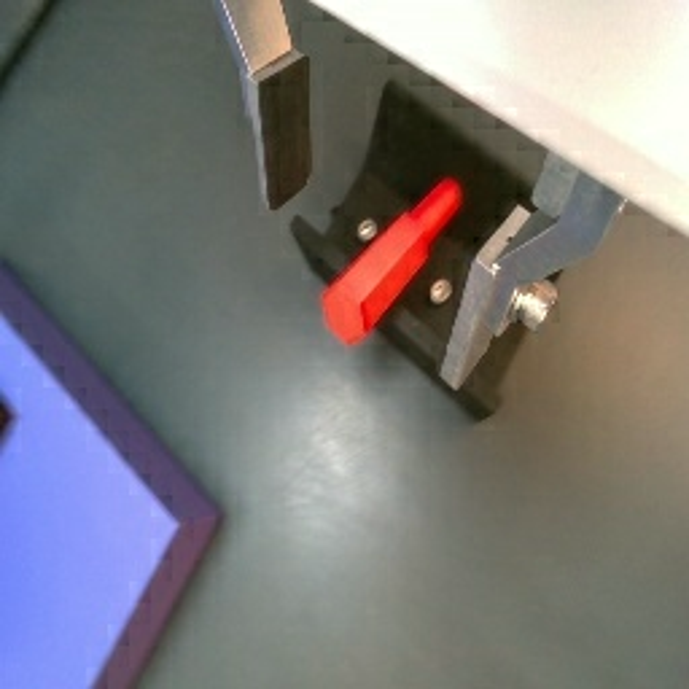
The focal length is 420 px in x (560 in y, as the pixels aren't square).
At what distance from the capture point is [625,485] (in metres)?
0.215

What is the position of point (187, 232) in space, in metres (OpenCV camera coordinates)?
(-0.099, -0.057, 0.278)

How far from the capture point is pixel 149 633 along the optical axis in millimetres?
224

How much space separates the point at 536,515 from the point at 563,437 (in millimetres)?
34

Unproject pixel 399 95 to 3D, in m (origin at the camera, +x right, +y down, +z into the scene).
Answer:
(0.034, -0.102, 0.227)

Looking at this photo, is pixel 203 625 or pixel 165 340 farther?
pixel 165 340

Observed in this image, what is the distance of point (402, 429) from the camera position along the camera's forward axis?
23.7cm

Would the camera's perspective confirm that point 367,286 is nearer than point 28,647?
Yes

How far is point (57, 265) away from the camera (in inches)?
11.42

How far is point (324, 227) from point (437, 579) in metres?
0.165

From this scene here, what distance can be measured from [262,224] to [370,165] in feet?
0.240

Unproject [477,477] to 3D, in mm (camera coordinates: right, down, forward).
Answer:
(76, 53, 227)

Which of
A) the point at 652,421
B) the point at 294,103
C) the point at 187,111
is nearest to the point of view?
the point at 294,103

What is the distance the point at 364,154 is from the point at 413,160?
0.040 meters

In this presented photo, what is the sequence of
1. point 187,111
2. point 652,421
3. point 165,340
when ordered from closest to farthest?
point 652,421
point 165,340
point 187,111

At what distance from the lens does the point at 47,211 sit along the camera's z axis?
29.8 centimetres

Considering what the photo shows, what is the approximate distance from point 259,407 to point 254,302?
0.162ft

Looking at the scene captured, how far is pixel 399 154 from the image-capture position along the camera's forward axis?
0.240 metres

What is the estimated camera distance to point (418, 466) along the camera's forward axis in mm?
233

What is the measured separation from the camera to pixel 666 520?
0.210 meters

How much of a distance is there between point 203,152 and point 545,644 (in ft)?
0.977

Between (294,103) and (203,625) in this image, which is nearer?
(294,103)

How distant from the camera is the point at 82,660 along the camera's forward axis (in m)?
0.191
